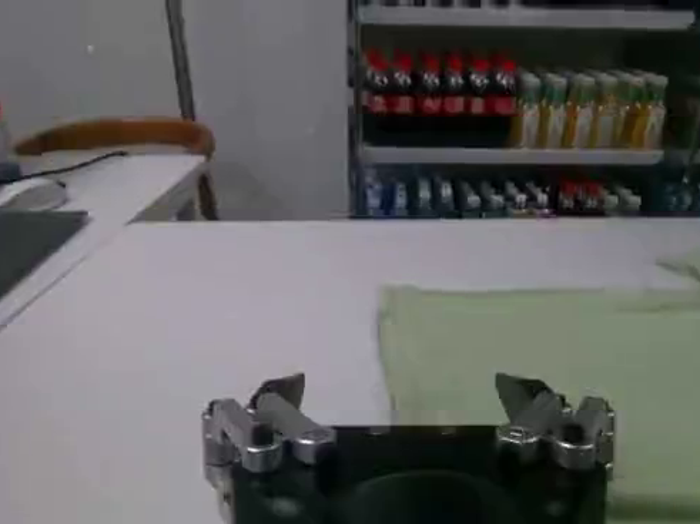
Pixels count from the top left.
Prompt: Which has more distance from the camera: the spot at pixel (414, 84) or the spot at pixel (29, 426)?
Response: the spot at pixel (414, 84)

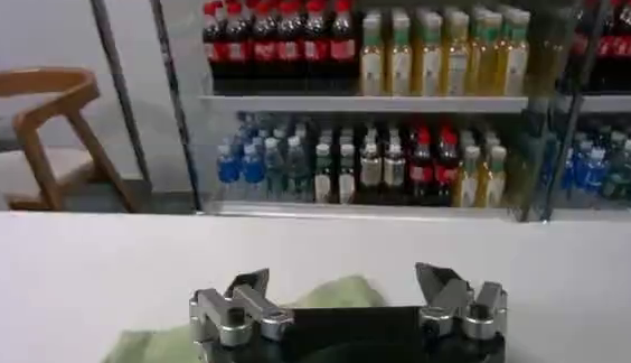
Prompt: Which has more distance from the camera: the spot at pixel (505, 168) or the spot at pixel (60, 299)?
Response: the spot at pixel (505, 168)

